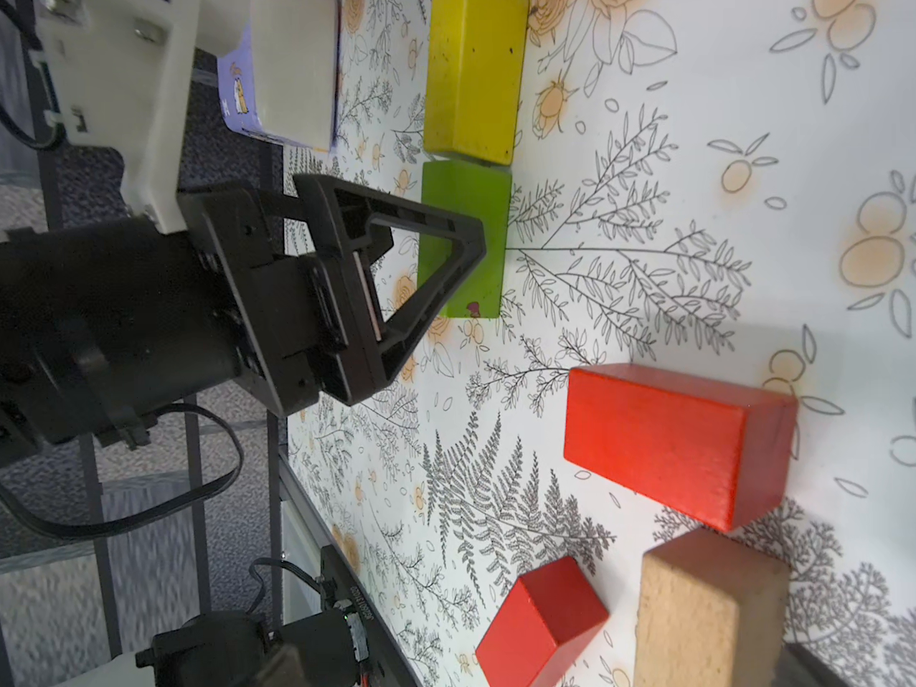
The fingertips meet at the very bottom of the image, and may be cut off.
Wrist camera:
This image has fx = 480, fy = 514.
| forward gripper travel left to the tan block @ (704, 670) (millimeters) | 20 |
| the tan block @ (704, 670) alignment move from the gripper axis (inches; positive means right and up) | (1.7, -1.0) |
